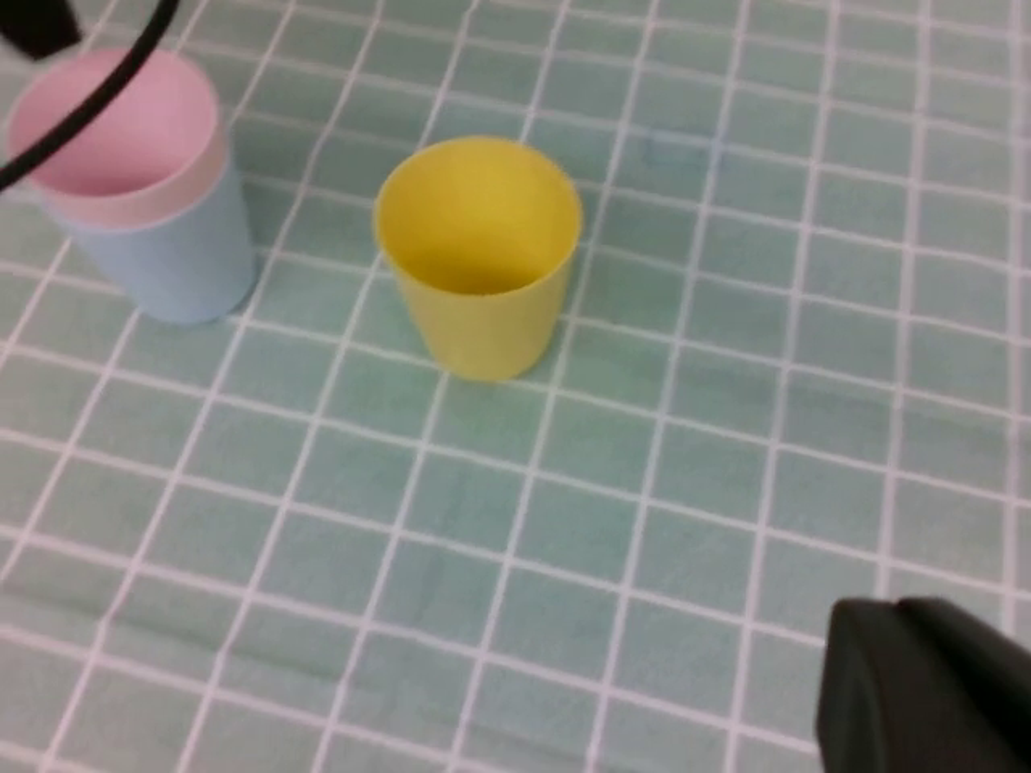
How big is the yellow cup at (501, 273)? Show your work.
Actual span ≈ 10.1 cm
Edge pixels: (444, 142), (539, 359)
Span in pixels = sqrt((539 - 444)^2 + (359 - 142)^2) = 237 px
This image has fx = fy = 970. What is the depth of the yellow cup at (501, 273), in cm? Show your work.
Depth = focal length * actual span / span in pixels = 970 * 10.1 / 237 = 41.3 cm
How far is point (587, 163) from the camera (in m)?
0.495
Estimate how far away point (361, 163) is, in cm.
49.2
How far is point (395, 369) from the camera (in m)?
0.435
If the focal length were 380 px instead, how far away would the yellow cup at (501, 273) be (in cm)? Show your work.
Depth = focal length * actual span / span in pixels = 380 * 10.1 / 237 = 16.2 cm
